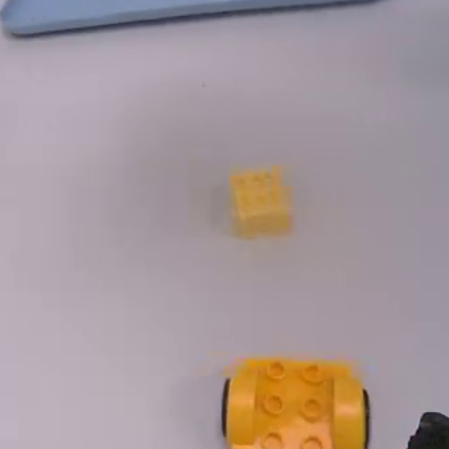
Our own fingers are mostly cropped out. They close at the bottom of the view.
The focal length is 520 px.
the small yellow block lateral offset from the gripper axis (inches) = right 2.4
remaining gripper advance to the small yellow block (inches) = 8.1
